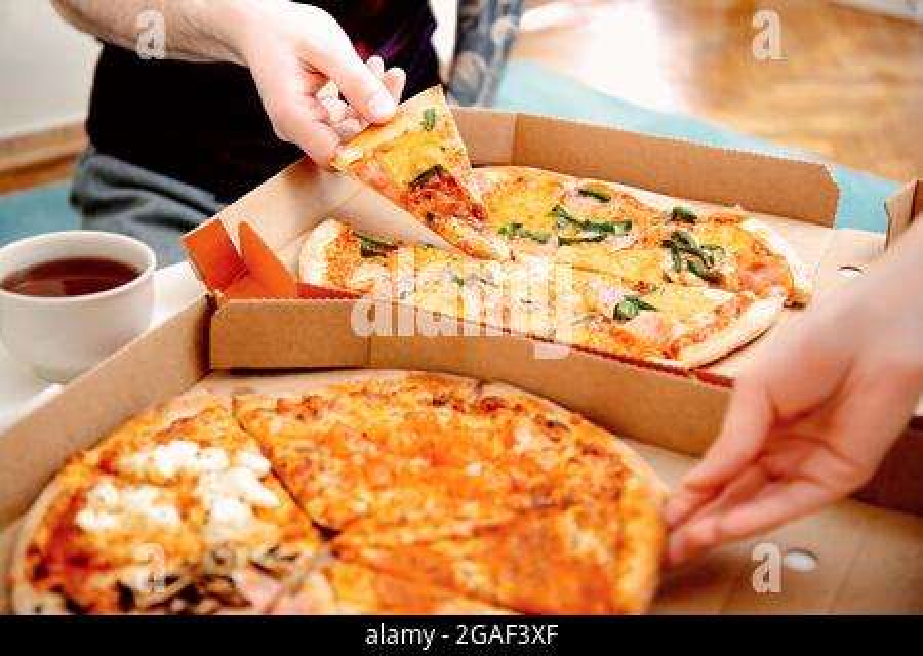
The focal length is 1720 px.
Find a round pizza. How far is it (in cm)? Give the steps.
Location: (349, 507)
Edge pixels: (23, 525), (657, 501)
Span in the image = √((657 - 23)² + (525 - 501)²) = 634 px
Real span ≈ 29.5 cm
Depth = focal length · real span / span in the image = 1720 · 29.5 / 634 = 80.0 cm
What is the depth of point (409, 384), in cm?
88.8
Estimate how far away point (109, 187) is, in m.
1.194
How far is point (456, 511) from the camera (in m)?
0.805
